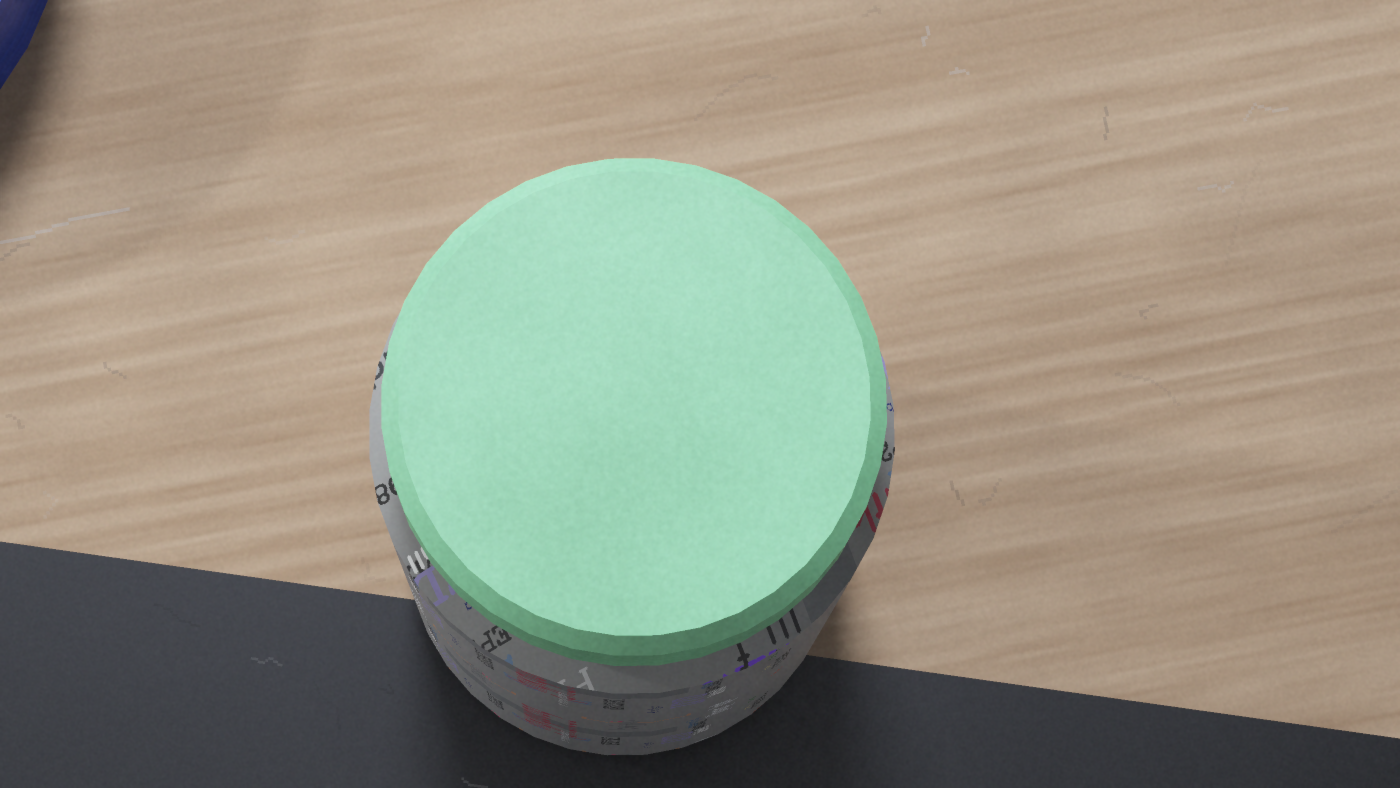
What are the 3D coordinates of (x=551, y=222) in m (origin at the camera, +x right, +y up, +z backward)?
(-0.017, 0.019, -0.392)

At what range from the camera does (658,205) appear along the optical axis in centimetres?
39.3

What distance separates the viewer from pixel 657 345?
0.39 meters

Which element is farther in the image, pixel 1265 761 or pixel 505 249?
pixel 1265 761

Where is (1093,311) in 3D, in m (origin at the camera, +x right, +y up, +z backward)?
(0.058, 0.012, -0.513)

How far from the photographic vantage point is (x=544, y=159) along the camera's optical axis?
51.4 centimetres

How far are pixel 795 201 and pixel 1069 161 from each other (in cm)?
4.1

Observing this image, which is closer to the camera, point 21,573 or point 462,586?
point 462,586

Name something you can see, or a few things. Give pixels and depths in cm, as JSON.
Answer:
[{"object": "jar", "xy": [630, 451], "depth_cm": 38.8}]

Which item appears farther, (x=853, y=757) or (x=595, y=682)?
(x=853, y=757)

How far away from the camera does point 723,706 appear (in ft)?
1.47

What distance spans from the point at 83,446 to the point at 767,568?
153mm

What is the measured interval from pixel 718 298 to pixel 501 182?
0.13 meters

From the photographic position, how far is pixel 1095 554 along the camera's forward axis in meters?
0.51

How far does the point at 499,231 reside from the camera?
39.2cm

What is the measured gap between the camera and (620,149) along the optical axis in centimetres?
51.5

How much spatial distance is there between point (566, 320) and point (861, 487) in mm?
38

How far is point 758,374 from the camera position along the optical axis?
15.35 inches
